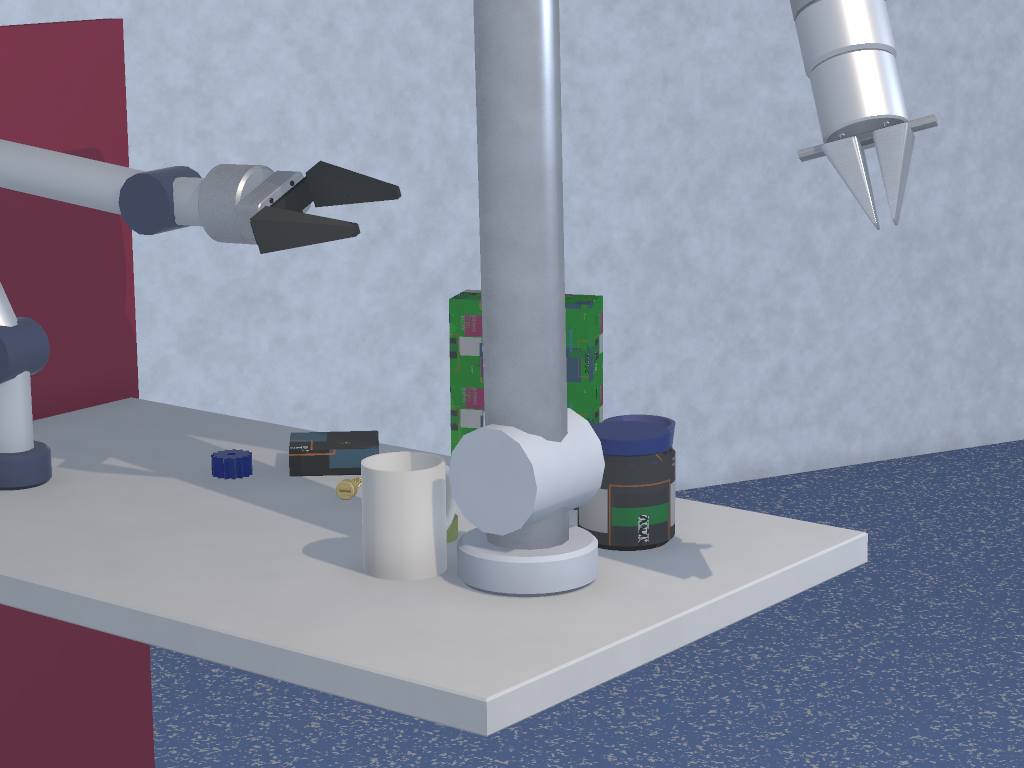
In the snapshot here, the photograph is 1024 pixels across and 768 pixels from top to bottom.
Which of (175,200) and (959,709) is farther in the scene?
(959,709)

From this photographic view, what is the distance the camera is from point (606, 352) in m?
5.566

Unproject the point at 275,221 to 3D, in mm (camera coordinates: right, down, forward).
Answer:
(-211, -145, 2103)

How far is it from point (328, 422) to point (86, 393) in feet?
8.450

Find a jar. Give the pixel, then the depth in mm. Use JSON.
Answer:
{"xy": [633, 487], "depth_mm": 2083}

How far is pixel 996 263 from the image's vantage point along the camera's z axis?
19.911 ft

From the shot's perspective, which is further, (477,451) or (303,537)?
(303,537)

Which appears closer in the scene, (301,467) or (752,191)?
(301,467)

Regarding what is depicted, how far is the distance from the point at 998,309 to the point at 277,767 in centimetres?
282.4

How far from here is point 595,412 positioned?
223.8cm

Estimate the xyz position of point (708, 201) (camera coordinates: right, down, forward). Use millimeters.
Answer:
(469, -436, 5623)

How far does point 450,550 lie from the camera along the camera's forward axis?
2.108 metres

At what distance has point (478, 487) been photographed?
1.975 metres

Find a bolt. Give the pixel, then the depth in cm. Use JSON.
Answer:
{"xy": [348, 488], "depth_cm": 227.7}

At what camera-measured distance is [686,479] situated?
574.0cm

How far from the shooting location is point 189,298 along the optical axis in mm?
5050

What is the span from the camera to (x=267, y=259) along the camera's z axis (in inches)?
201.51

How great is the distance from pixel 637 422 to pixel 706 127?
3.511m

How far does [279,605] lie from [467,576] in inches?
6.35
